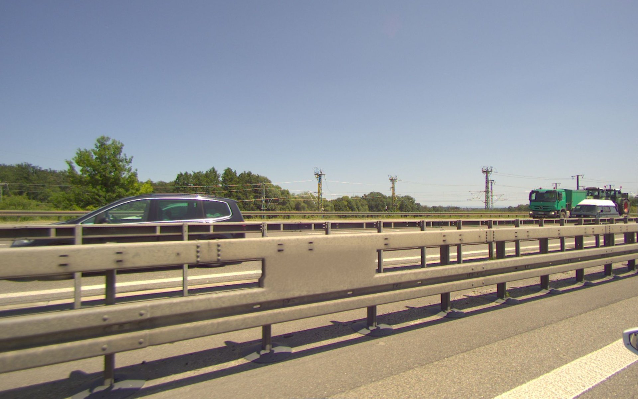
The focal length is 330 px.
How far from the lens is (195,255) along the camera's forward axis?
2.76m

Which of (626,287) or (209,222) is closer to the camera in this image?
(209,222)

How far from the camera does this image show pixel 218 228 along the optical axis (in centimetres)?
562

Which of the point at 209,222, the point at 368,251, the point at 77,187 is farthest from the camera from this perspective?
the point at 77,187

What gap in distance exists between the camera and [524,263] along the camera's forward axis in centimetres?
502

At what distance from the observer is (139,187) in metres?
28.1

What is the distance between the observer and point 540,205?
32823 mm

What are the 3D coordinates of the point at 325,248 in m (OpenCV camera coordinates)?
(0.04, 0.47, 3.41)

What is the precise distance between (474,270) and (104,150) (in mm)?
30286

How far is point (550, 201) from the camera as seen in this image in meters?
31.9

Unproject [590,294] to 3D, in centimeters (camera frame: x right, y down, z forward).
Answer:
(449, 148, 547)

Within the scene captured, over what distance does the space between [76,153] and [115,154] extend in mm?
2602

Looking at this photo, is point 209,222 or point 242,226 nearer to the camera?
point 209,222

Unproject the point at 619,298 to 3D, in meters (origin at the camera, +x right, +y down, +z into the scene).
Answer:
(4.78, 1.49, 5.25)

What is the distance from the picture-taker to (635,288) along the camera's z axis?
595cm

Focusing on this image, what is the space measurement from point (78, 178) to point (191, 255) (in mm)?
29896

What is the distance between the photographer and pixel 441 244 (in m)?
4.57

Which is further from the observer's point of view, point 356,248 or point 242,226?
point 242,226

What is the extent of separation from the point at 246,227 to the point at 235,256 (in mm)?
2950

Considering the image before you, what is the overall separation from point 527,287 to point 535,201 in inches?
1295

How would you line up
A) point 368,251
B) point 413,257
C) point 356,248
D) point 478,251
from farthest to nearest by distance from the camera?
point 478,251
point 413,257
point 368,251
point 356,248

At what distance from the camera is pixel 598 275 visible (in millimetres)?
7077

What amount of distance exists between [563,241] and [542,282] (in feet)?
33.5
